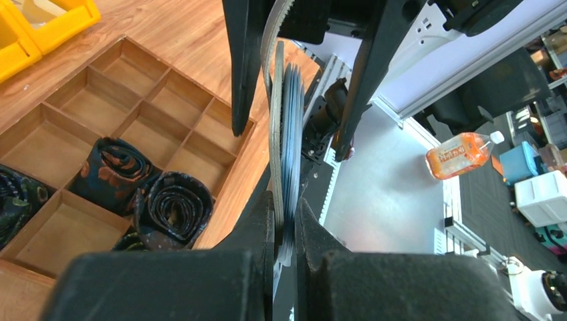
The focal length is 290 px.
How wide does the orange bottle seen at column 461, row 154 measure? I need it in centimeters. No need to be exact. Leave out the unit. 10
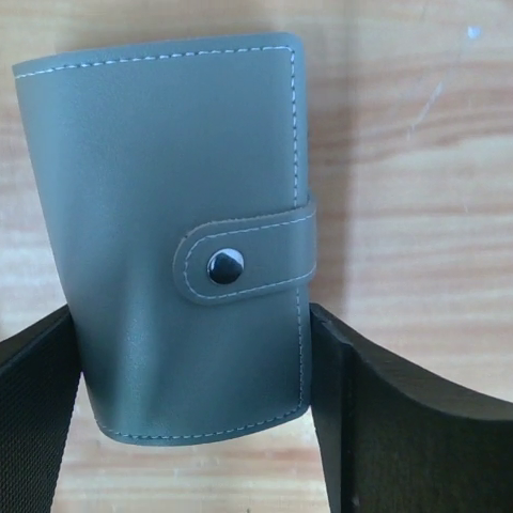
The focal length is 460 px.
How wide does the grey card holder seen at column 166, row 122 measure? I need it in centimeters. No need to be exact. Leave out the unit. 7
